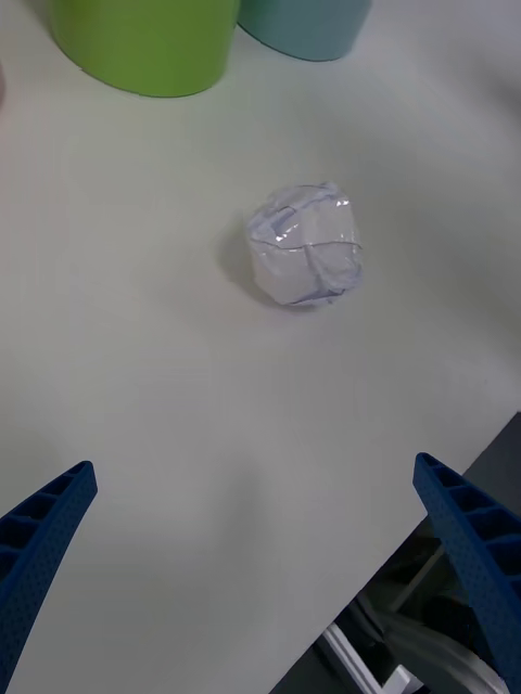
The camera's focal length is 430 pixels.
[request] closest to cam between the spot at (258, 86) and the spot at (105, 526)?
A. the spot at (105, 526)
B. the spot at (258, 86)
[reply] A
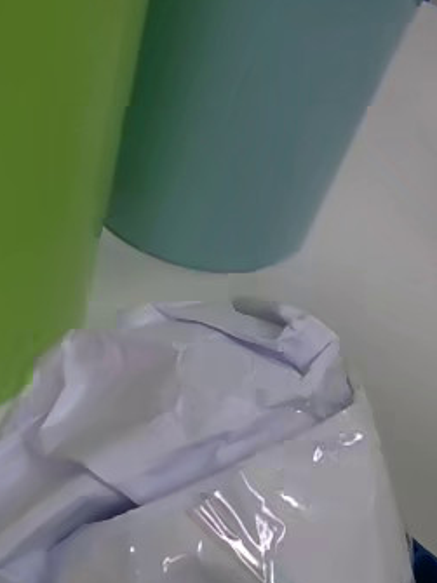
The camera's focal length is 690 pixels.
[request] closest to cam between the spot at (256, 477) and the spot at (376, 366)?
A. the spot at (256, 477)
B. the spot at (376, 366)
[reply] A
